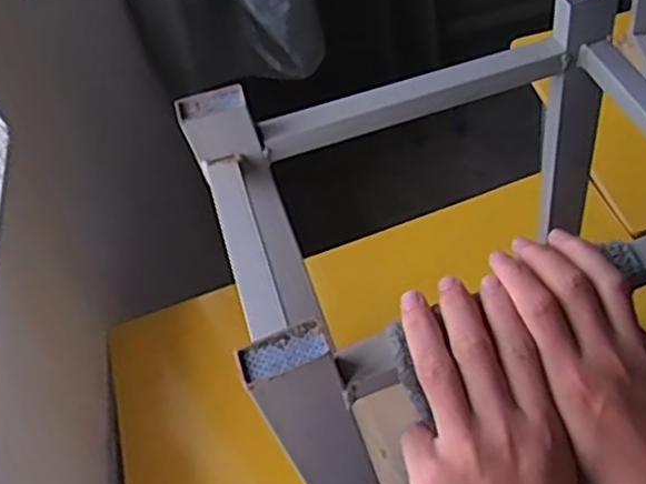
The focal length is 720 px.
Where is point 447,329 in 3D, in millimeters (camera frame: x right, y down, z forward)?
(64, 44, 362)

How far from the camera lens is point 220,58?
1492 millimetres

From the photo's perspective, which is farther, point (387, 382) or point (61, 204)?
point (61, 204)

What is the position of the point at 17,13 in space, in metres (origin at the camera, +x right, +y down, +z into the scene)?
(-0.334, -0.258, 0.855)

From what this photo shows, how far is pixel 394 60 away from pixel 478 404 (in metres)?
1.714

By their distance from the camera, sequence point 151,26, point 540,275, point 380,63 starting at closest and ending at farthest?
point 540,275
point 151,26
point 380,63

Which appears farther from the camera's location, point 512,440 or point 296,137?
point 296,137

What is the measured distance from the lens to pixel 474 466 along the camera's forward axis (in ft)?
1.073

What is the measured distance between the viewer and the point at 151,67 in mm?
1446

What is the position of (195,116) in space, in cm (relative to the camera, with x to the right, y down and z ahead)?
(-7.5, -7.8, 45.2)

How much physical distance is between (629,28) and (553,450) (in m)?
0.823

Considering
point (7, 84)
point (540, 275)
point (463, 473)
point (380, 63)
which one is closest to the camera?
point (463, 473)

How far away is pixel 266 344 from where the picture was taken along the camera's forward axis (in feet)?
1.133

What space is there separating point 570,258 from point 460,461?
0.121 metres

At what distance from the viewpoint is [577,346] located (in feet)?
1.134

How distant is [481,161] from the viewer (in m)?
1.881

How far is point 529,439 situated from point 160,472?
49.2 cm

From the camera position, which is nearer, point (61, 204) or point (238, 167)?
point (238, 167)

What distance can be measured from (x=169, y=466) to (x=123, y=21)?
3.064ft

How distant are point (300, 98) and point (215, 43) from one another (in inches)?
26.47

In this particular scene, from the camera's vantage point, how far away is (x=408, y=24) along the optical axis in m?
1.822

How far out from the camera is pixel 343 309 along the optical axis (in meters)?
0.866

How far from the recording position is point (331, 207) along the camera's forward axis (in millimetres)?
1681
